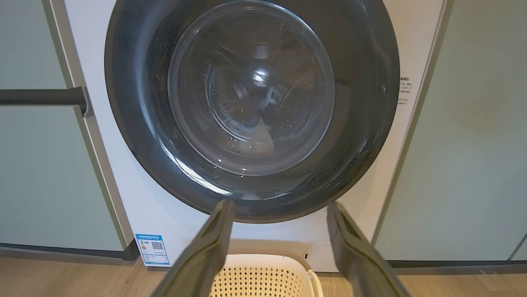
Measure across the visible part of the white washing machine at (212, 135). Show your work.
True size ≈ 59.0 cm
Edge pixels: (101, 135), (405, 135)
Apparent size = 405 − 101 = 304 px
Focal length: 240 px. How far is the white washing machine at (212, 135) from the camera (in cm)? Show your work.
Distance from the camera = focal length × true size / apparent size = 240 × 59.0 / 304 = 46.6 cm
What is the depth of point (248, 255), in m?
0.561
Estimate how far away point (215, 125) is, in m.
0.478
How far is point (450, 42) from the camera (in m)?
0.378
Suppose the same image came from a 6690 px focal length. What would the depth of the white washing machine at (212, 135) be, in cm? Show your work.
Distance from the camera = focal length × true size / apparent size = 6690 × 59.0 / 304 = 1298.4 cm
